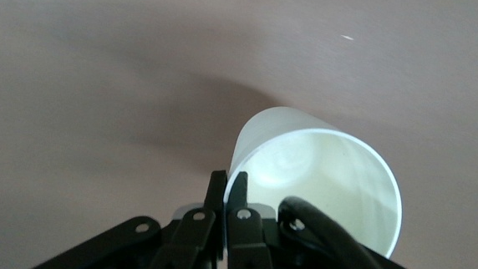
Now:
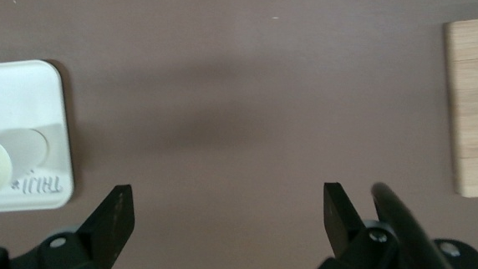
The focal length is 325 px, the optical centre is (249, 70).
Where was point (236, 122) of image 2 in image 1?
[198, 182]
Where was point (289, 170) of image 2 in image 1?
out of view
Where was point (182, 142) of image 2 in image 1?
[94, 178]
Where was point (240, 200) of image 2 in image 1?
out of view
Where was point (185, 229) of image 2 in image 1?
out of view
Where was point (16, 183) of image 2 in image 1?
out of view
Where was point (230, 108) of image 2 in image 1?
[198, 155]
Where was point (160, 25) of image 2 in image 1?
out of view
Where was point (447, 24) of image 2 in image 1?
out of view
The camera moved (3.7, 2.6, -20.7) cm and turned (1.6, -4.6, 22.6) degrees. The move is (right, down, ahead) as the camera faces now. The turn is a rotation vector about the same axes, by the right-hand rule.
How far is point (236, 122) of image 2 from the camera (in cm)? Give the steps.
Same point in image 1: (198, 182)
Lens distortion: small
Without the rotation = (198, 182) rotated by (-1.6, 4.6, -22.6) degrees = (272, 198)
Disparity in y = 198 - 122 = 76 px
Pixels from centre = 198 - 70 = 128 px
Depth = (focal length * move down - pixels from centre * move ahead) / disparity = (325 * 2.6 - 128 * (-20.7)) / 76 = (845 - (-2649.6)) / 76 = 3494.6 / 76 = 46.0 cm
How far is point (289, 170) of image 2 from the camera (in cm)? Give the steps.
Same point in image 1: out of view, so can't triangulate
Estimated depth ~ 45.9 cm
